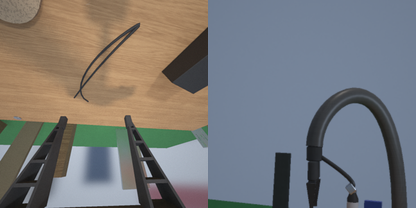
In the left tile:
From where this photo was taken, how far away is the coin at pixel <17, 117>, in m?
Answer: 0.273 metres
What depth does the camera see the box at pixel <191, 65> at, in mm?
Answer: 115 millimetres
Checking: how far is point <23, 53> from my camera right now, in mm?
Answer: 129 millimetres
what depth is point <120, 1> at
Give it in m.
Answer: 0.092 metres
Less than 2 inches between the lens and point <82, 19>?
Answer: nope
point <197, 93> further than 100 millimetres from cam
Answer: yep
